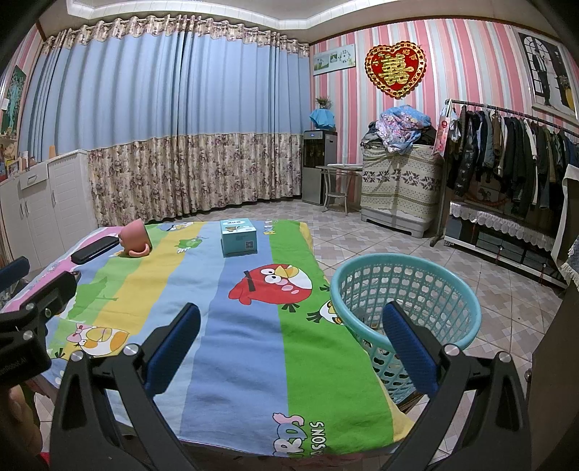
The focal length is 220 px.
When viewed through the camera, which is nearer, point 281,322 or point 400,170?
point 281,322

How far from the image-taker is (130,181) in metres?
1.873

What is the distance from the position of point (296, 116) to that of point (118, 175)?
2.473 m

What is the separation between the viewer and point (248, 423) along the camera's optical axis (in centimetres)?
13.4

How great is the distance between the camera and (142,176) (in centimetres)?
195.1

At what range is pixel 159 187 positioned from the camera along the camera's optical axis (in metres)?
2.110

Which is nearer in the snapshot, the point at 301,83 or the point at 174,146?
the point at 174,146

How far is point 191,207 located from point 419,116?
2.699 metres

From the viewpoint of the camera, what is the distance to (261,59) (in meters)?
2.286

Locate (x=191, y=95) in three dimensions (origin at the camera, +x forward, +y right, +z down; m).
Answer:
(1.978, -1.118, -1.610)

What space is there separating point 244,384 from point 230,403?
1.00 inches

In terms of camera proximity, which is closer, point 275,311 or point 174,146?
point 275,311

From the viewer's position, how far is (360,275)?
39.7 centimetres

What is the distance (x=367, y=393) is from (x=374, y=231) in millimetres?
2005

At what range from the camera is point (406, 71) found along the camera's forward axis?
1.769 m

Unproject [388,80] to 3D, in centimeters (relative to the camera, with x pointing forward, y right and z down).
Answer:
(198.9, 118.2, -188.8)

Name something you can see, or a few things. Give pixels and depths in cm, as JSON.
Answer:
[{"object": "turquoise basket", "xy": [406, 290], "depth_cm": 40.6}, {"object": "striped cartoon cloth", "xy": [250, 326], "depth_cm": 25.4}]

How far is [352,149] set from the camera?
8.880 feet
